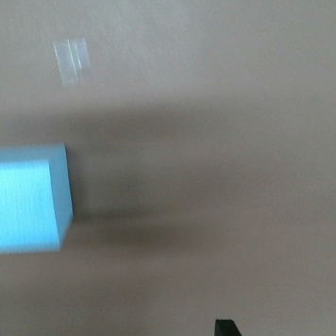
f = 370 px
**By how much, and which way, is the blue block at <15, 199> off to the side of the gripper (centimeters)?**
6.0 centimeters left.

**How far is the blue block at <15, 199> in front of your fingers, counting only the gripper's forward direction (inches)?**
About 2.4 inches.

